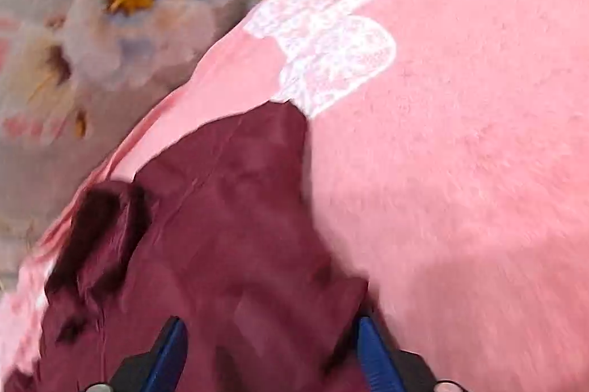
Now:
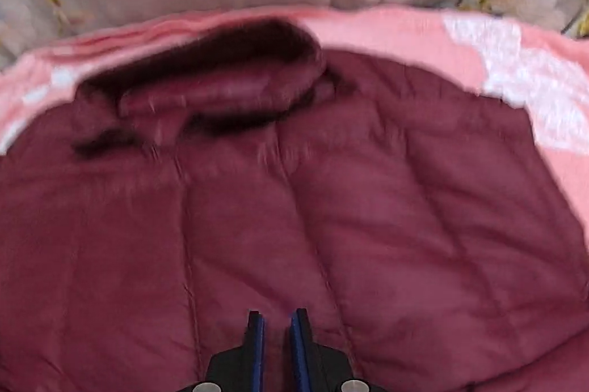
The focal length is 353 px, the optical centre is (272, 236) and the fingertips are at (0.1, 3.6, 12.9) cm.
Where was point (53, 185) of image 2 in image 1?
[63, 371]
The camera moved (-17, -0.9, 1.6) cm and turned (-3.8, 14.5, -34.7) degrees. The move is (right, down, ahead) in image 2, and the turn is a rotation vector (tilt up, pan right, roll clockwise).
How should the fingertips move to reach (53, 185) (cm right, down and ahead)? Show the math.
In image 1: (63, 371)
Lens distortion: too large to triangulate
Estimated depth ≈ 23.3 cm
Right of the camera ≈ -17.0 cm
Down from the camera ≈ -4.0 cm
Offset = (right, down, depth) − fingertips = (-17.0, -4.0, 23.3) − (0.1, 3.6, 12.9) = (-17.1, -7.6, 10.4) cm
Between the fingers? no
